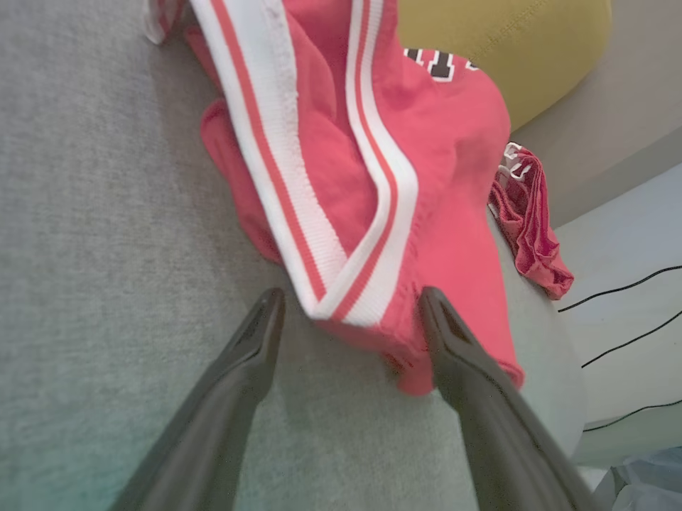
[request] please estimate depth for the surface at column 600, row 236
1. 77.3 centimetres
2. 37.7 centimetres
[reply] 1
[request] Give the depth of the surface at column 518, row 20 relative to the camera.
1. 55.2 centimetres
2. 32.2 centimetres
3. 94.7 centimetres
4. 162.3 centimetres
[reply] 1
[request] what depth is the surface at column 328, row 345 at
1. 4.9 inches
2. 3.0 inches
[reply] 1
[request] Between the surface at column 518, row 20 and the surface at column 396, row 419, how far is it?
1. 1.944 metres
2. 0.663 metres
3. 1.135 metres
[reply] 2
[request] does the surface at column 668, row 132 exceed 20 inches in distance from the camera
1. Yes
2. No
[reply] 1
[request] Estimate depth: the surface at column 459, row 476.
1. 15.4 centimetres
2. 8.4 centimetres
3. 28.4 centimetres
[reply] 1
